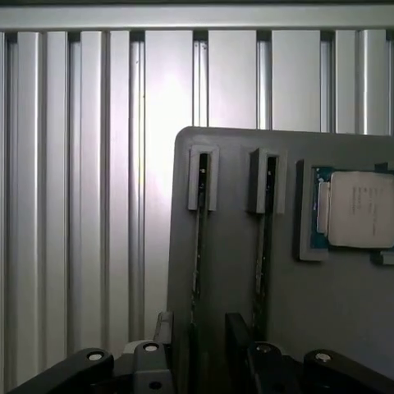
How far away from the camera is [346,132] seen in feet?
0.676

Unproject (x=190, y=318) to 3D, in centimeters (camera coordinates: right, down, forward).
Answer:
(-0.4, 7.2, 19.2)

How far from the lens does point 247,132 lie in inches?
7.77

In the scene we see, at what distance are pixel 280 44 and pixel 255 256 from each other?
0.133 m

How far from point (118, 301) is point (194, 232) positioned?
65mm

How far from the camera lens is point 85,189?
19.8 cm

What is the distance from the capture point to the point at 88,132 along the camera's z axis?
0.653 feet

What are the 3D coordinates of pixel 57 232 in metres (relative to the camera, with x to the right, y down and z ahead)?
(-0.087, 0.022, 0.197)

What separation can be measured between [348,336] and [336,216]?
0.075 m

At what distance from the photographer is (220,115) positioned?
7.96 inches

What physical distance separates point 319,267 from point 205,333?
0.259 ft

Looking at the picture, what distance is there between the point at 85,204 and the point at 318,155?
145 mm

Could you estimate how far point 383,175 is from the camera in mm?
186

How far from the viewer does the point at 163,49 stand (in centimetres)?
20.2

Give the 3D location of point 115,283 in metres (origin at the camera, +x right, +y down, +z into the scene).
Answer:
(-0.051, 0.054, 0.198)

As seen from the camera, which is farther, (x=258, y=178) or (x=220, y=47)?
(x=220, y=47)

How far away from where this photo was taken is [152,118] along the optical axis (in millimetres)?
201

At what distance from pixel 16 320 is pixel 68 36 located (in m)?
0.184

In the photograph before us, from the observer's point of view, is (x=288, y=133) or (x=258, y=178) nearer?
(x=258, y=178)

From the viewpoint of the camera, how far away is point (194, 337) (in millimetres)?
177

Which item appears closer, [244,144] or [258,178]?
[258,178]
